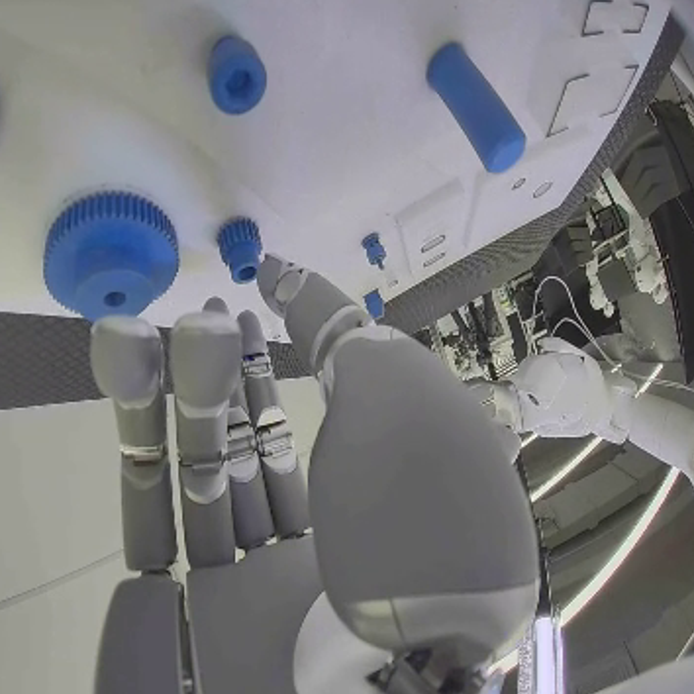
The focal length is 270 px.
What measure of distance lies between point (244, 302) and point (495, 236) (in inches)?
11.15

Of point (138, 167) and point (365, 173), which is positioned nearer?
point (138, 167)

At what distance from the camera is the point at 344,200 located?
14.3 centimetres

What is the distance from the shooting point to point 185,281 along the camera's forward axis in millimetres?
135

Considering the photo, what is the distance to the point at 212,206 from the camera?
10.3 cm

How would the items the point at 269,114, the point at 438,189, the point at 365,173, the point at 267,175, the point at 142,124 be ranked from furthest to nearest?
the point at 438,189
the point at 365,173
the point at 267,175
the point at 269,114
the point at 142,124

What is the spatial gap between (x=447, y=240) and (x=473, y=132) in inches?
6.94

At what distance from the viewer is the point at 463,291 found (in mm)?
509

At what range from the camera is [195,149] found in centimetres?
7.6

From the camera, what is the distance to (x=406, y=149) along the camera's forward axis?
0.401ft

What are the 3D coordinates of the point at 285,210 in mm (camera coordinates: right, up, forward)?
(-31, 56, 129)

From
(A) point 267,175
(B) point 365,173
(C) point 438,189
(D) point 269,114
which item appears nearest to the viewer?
(D) point 269,114

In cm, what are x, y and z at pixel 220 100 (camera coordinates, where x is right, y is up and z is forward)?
(-2.7, 4.5, 4.6)

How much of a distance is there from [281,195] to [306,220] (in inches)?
1.06

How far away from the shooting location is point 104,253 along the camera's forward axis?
6.9 centimetres

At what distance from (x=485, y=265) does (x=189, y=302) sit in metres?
0.43

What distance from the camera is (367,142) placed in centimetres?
10.9

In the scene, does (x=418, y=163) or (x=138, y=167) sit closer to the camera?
(x=138, y=167)

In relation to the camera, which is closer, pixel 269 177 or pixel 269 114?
pixel 269 114

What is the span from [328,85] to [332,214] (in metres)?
0.07

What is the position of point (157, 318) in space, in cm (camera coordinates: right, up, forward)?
(-12.5, 1.8, 15.0)

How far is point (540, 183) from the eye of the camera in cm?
19.4

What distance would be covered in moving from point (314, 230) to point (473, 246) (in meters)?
0.22
